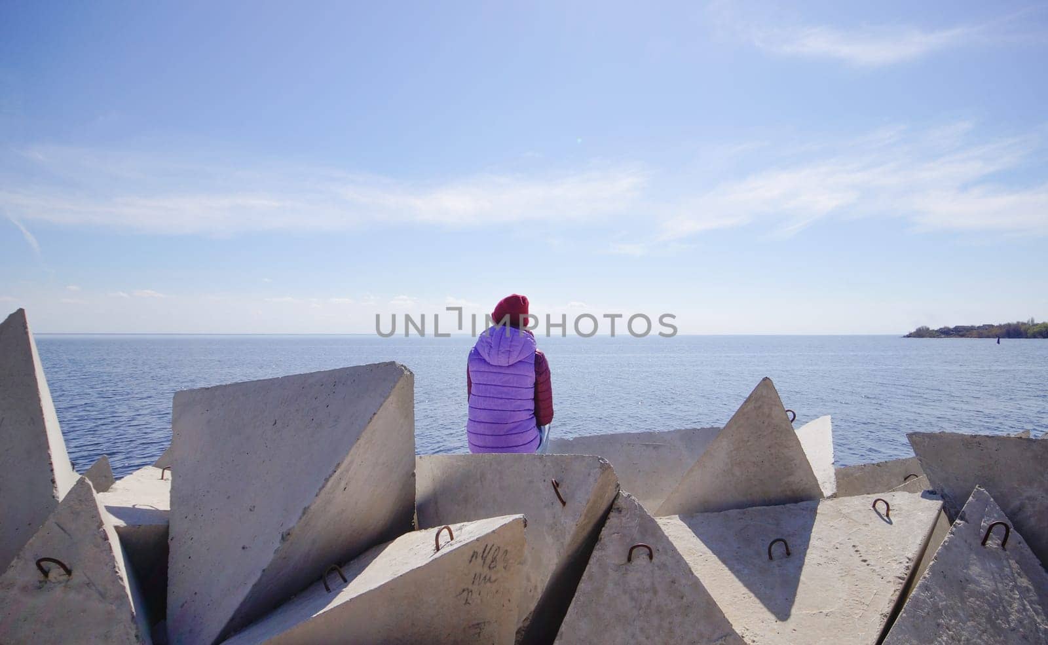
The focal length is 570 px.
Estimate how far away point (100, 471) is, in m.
5.199
